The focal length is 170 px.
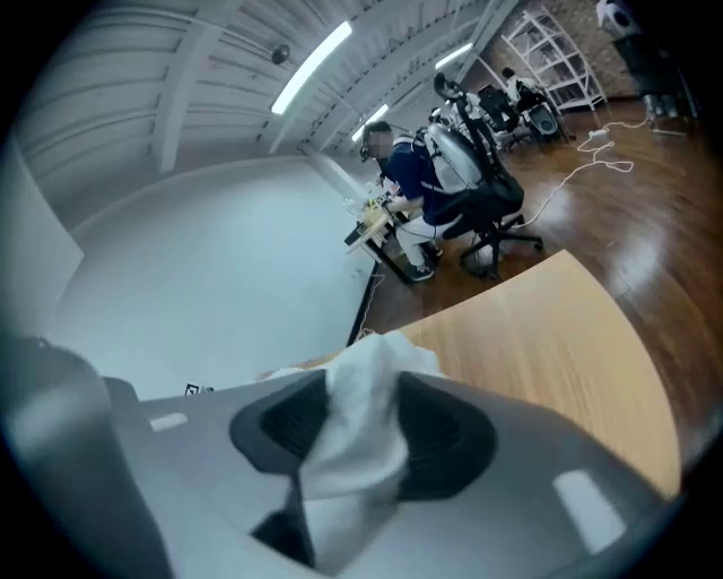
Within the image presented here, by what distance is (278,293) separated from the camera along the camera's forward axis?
146.1 centimetres

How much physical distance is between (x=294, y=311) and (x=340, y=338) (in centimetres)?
57.2

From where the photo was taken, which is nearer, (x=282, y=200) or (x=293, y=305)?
(x=293, y=305)

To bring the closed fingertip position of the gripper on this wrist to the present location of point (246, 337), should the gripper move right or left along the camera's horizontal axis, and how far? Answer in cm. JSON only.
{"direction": "left", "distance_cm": 86.2}

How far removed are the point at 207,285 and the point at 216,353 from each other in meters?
0.512

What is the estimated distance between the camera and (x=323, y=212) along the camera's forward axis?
2.617m

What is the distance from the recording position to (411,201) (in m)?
0.940

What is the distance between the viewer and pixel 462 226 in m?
0.922

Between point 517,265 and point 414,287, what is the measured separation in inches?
36.36

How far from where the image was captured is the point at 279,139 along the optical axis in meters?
2.253

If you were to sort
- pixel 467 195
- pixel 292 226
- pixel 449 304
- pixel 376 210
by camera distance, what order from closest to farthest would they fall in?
1. pixel 467 195
2. pixel 449 304
3. pixel 376 210
4. pixel 292 226

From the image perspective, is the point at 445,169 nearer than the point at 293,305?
Yes

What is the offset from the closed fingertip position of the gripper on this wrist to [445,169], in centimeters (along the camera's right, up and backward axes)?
(44.0, 68.0, -61.7)

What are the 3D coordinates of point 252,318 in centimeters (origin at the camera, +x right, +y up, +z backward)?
(-87.3, -23.2, -119.1)

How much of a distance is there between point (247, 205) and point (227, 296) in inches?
44.31

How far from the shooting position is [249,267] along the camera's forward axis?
1.336 metres

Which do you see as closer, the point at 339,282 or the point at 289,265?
the point at 289,265

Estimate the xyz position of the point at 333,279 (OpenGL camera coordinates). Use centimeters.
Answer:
(-36.3, 11.4, -209.2)

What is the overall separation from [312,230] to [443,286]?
181.1 cm

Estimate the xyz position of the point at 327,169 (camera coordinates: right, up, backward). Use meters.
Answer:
(-0.771, 2.589, -3.164)

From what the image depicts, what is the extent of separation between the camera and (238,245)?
4.376ft

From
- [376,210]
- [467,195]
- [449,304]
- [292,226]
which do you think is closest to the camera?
[467,195]

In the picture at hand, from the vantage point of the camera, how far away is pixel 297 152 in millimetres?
2761

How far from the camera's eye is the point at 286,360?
4.095 feet

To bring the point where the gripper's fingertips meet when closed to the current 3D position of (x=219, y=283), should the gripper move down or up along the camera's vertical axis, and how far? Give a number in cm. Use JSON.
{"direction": "up", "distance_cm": 9.8}

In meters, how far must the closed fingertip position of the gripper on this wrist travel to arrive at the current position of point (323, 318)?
1.681

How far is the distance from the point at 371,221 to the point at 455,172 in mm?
815
